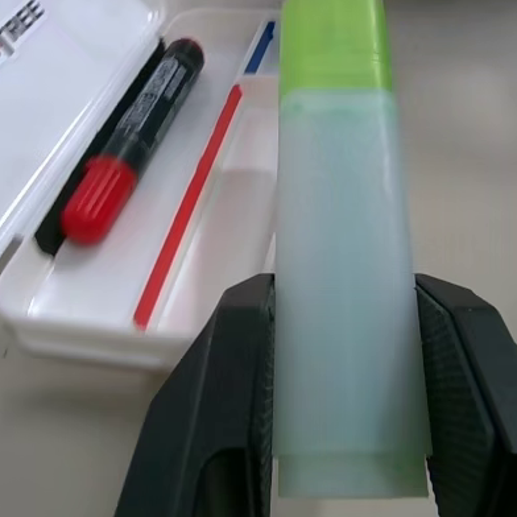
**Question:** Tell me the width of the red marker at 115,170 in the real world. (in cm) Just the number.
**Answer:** 1.6

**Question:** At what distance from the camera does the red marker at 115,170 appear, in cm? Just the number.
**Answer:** 19.3

